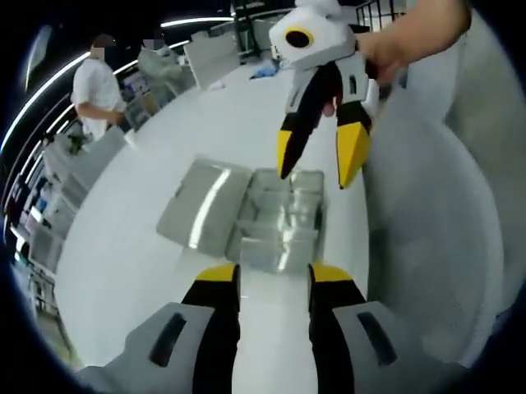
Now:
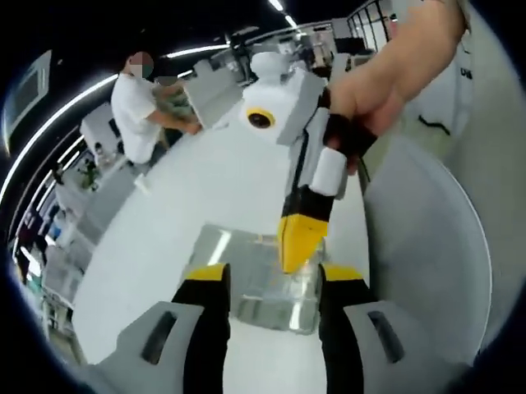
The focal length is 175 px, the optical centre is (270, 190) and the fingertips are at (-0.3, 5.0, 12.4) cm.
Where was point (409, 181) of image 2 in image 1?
[410, 140]
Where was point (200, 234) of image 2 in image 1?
[191, 169]
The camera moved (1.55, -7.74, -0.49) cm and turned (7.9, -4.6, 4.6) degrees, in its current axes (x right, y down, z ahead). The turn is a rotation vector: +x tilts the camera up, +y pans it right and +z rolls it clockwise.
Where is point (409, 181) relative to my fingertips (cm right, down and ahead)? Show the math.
Match in image 1: (410, 140)
Lens distortion: too large to triangulate
Depth ≈ 21.6 cm
Right of the camera ≈ 22.6 cm
Down from the camera ≈ -1.3 cm
From the fingertips = (right, down, depth) - fingertips = (22.6, -1.3, 21.6) - (-0.3, 5.0, 12.4) = (22.9, -6.3, 9.2) cm
Between the fingers? no
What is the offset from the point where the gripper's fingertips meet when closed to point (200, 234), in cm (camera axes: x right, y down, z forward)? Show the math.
Match in image 1: (191, 169)
Lens distortion: too large to triangulate
Depth ≈ 32.1 cm
Right of the camera ≈ -13.8 cm
Down from the camera ≈ 8.8 cm
From the fingertips = (right, down, depth) - fingertips = (-13.8, 8.8, 32.1) - (-0.3, 5.0, 12.4) = (-13.5, 3.8, 19.7) cm
Between the fingers? no
